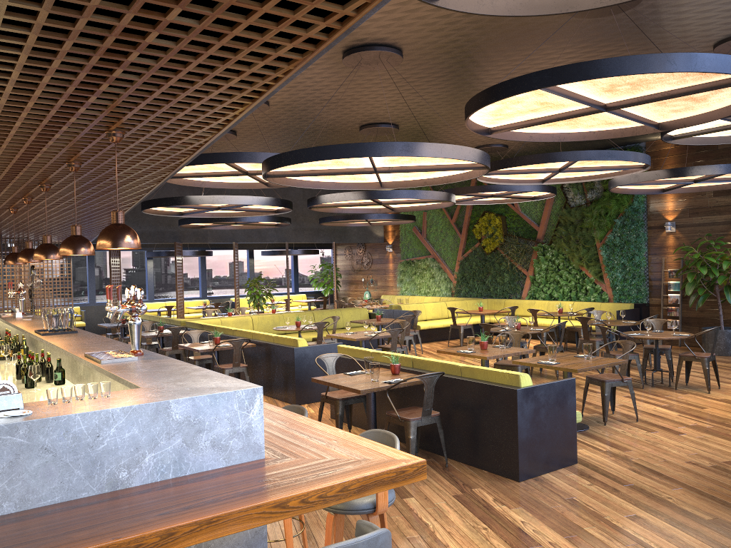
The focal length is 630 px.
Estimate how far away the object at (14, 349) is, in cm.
710.2
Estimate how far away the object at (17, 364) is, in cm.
602.6
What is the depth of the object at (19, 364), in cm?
580.0
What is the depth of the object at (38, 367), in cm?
563.8
